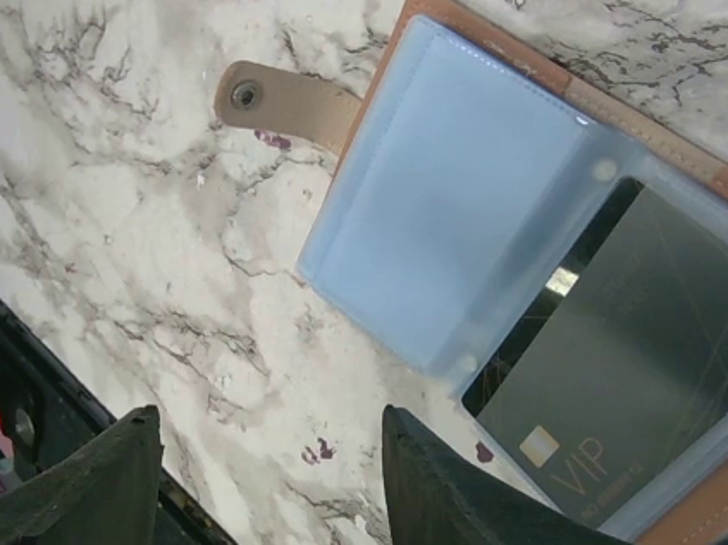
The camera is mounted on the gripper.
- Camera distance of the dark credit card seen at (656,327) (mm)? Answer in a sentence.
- The distance from the camera to the dark credit card seen at (656,327) comes out to 164 millimetres.
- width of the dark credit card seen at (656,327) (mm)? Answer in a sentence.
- The breadth of the dark credit card seen at (656,327) is about 53 millimetres.
